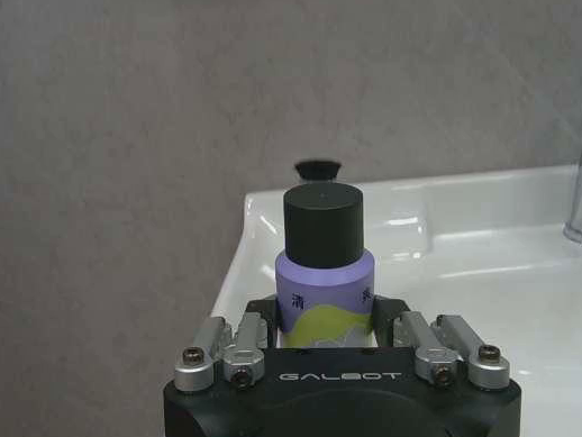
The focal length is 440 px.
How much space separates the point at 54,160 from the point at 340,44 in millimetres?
376

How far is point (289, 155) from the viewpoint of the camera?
0.541 m

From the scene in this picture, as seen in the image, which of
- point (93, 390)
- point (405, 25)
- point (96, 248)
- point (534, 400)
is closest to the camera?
point (534, 400)

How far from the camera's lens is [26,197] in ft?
1.861

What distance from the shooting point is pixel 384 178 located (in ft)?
1.796

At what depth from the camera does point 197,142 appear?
0.538 meters

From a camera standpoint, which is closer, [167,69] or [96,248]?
[167,69]

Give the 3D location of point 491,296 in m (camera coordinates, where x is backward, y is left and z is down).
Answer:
(-0.453, -0.208, 0.080)

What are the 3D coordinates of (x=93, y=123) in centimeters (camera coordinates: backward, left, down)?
(-53.4, 23.7, -11.5)

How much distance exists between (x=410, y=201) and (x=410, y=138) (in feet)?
0.253

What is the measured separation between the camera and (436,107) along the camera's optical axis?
1.701ft

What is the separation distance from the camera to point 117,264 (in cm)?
59.4

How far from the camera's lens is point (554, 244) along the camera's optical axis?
19.25 inches

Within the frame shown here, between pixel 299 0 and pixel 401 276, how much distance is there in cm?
32.3

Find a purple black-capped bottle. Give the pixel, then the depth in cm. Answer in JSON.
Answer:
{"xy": [324, 271], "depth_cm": 20.2}

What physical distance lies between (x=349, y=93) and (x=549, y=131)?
25.0 cm

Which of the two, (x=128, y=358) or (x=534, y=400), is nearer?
(x=534, y=400)

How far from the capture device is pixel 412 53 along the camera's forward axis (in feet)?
1.640
